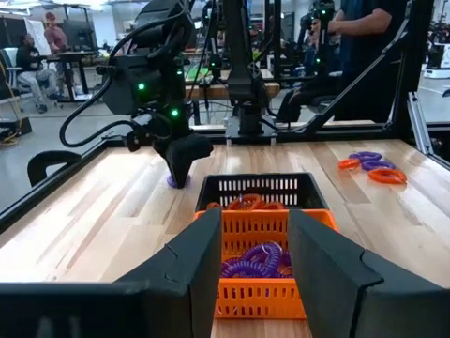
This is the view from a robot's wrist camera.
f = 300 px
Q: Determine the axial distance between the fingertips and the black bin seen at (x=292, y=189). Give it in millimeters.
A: 323 mm.
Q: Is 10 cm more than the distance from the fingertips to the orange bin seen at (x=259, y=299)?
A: No.
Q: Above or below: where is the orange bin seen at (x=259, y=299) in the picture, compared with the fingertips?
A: Below.
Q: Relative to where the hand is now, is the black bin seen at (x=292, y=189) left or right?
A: Right.
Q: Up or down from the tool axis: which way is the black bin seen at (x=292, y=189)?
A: Down.
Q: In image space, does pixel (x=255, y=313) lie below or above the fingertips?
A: Below.
